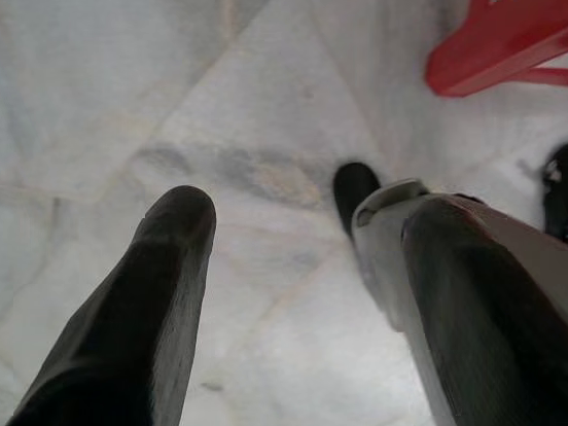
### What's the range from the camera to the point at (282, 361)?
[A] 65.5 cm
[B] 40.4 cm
[A]

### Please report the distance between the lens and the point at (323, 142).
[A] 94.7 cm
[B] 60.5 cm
[B]

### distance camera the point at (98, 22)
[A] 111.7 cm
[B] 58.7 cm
[B]

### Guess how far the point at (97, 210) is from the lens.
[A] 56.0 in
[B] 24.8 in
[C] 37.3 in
[B]

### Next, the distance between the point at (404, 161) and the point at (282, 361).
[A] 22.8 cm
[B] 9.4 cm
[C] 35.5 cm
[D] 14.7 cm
[C]

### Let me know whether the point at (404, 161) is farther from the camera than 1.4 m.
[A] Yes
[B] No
[B]

